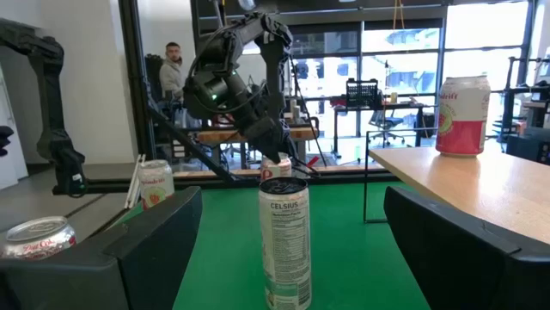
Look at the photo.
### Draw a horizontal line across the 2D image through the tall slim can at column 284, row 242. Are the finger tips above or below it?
above

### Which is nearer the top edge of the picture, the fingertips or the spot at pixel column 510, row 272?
the fingertips

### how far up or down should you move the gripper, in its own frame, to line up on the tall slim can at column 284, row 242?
down 4.9 in

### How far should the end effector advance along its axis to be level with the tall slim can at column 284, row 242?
around 5.3 in

